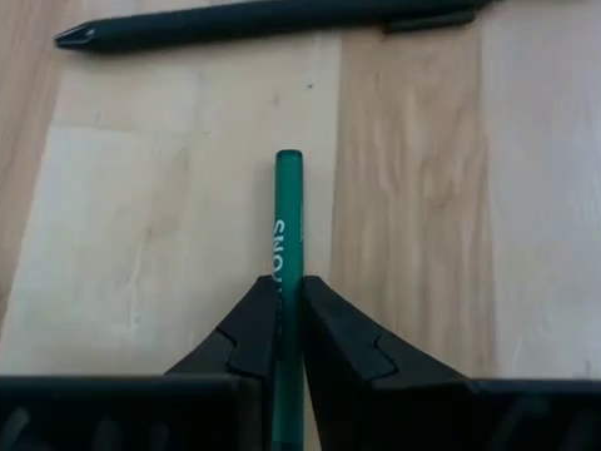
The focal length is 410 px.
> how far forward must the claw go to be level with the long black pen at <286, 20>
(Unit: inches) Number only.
0.7
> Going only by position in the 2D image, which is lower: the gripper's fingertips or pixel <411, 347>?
pixel <411, 347>
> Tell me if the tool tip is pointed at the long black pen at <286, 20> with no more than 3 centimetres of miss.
no
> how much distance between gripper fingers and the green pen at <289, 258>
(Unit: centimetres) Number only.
2.3
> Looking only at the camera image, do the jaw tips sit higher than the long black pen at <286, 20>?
no
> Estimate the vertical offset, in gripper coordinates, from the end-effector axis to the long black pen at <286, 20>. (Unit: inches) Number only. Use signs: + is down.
-2.8
